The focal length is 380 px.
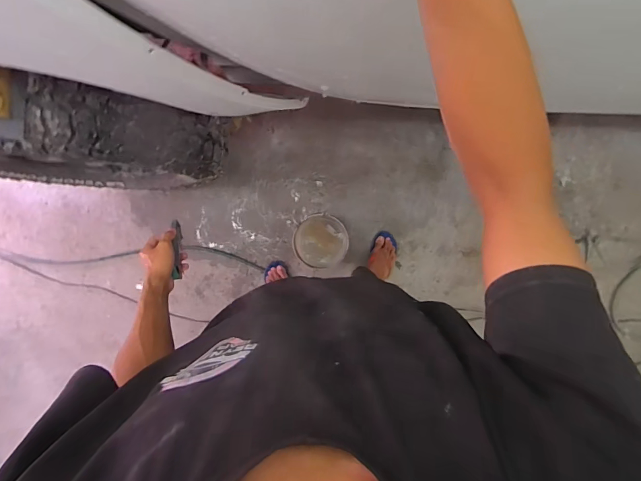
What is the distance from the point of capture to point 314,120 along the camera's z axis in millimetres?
1555

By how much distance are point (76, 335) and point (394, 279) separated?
4.492 feet

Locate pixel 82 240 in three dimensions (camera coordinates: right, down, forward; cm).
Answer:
(-103.7, 0.1, 165.6)

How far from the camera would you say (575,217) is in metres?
1.618

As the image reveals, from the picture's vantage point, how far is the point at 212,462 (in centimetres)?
21.5

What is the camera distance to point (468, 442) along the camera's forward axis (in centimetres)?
21.8

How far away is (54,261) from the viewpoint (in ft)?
5.436

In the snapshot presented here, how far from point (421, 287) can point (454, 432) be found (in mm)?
1386

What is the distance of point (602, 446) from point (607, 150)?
1735 mm

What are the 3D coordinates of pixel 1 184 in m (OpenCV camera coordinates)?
(-1.411, -0.245, 1.679)

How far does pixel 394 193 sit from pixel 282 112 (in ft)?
1.855

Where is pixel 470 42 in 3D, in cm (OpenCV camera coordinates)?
(11.8, -15.5, 29.9)

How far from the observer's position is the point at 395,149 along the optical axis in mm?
1551

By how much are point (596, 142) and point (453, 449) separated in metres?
1.754

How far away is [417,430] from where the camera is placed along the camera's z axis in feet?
0.744

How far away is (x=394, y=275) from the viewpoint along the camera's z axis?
1575 millimetres

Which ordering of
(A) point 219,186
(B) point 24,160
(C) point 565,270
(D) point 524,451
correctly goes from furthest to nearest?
(A) point 219,186 > (B) point 24,160 > (C) point 565,270 > (D) point 524,451

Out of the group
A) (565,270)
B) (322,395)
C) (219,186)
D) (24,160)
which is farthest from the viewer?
(219,186)

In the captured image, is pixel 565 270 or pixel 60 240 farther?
pixel 60 240

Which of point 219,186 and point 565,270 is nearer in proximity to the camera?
point 565,270

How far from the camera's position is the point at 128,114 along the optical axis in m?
0.855

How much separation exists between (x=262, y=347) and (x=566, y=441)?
21.3 centimetres

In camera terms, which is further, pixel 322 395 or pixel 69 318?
pixel 69 318
